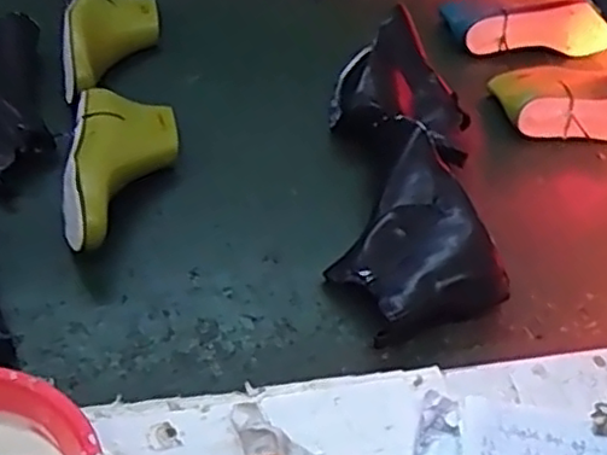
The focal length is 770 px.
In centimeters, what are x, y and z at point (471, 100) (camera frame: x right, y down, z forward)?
(21.9, -16.6, 100.6)

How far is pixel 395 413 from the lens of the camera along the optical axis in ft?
2.041

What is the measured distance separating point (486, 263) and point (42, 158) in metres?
0.487

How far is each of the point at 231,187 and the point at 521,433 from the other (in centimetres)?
40.4

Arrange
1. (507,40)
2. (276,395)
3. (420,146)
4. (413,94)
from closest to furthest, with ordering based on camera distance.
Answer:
(276,395)
(420,146)
(413,94)
(507,40)

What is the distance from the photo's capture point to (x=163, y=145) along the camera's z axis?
0.819 m

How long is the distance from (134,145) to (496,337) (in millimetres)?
415

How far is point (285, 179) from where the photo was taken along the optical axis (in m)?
0.891

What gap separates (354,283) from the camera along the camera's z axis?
0.733m

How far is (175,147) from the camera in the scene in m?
0.836

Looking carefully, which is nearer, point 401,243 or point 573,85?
point 401,243

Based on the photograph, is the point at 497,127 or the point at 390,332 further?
the point at 497,127

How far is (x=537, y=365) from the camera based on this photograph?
2.219ft

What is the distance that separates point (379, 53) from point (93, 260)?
42.4cm

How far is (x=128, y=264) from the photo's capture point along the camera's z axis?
75.5 cm

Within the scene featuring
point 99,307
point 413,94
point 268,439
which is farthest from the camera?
point 413,94

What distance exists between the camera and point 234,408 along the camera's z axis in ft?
1.992

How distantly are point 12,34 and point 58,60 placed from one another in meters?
0.061

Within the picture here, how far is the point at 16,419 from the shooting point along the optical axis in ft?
1.817

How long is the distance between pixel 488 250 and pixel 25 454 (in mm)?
447

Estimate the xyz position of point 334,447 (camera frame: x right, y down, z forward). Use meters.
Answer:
(0.025, 0.173, 0.603)

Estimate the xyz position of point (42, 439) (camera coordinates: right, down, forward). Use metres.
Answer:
(-0.189, 0.154, 0.550)

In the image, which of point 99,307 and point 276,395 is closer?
point 276,395
